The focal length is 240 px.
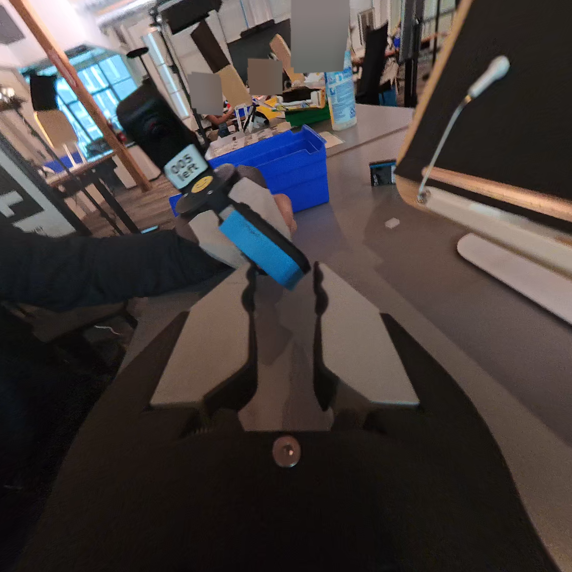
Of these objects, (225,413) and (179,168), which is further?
(179,168)

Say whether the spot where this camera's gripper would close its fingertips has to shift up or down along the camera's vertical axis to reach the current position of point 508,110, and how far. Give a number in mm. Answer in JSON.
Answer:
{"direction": "up", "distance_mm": 104}

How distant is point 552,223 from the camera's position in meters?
0.141

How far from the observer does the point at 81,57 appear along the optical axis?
14.990 ft

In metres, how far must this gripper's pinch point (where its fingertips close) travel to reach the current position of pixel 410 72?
2.132

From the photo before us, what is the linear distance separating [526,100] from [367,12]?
440.5cm

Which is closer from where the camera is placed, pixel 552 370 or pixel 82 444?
pixel 82 444

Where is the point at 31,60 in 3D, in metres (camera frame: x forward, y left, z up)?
(4.217, 4.468, 3.955)

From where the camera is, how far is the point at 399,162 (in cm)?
24.6

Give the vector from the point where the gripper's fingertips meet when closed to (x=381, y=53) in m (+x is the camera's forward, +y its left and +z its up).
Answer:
(1.525, -0.668, 1.609)

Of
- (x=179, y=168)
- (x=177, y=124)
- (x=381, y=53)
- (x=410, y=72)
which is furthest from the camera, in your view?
(x=381, y=53)

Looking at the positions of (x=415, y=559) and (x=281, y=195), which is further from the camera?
(x=281, y=195)

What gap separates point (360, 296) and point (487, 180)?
0.514 ft

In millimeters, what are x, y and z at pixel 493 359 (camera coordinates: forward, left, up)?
(184, -159, -56)

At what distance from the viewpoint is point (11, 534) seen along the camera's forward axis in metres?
0.244

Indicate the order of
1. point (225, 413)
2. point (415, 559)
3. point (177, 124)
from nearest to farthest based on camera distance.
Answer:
point (415, 559) → point (225, 413) → point (177, 124)

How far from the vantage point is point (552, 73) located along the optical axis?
0.143 m

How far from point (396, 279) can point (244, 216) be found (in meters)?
0.202

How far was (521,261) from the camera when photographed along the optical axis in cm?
23.5

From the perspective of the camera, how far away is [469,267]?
0.252 metres

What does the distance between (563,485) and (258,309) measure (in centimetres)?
26.2

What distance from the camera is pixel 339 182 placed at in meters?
0.508

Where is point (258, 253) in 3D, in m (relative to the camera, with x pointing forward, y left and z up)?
(0.133, 0.015, 0.018)

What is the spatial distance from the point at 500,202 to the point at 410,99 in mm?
2017

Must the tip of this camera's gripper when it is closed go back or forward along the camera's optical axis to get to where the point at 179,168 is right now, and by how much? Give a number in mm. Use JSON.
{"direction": "forward", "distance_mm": 85}

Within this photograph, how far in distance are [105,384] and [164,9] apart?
1706 mm

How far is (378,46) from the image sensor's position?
1.663 m
